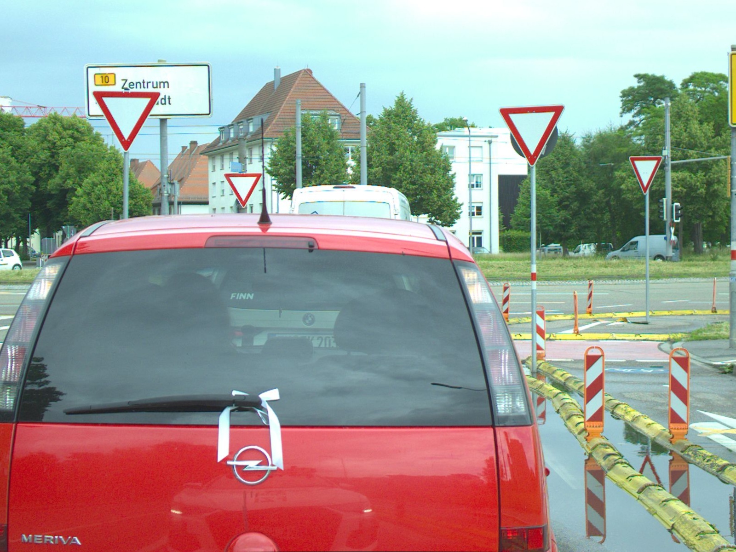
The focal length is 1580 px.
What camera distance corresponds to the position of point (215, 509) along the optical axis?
3.84 meters

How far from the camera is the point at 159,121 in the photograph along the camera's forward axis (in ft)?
62.5

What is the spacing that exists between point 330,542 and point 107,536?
0.56 meters

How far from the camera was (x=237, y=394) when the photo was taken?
401cm

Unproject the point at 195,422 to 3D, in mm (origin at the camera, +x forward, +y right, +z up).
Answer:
(3880, -425, -360)

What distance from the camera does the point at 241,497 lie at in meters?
3.83

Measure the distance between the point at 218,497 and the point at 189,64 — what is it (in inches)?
785

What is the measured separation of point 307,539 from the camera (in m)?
3.92

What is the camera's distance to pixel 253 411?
12.6 feet

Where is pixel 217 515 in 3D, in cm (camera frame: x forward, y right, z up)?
(388, -37, -59)

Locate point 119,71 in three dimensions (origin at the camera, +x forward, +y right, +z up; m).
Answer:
(23.01, -3.63, 2.98)

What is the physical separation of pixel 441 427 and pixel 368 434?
184 millimetres

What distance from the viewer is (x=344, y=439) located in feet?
12.9

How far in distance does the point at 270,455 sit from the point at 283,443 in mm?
63

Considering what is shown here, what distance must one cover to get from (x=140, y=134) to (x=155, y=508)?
15.4 m

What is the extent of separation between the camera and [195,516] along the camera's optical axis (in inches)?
154

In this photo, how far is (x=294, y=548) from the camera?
12.8ft

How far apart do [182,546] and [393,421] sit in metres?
0.61
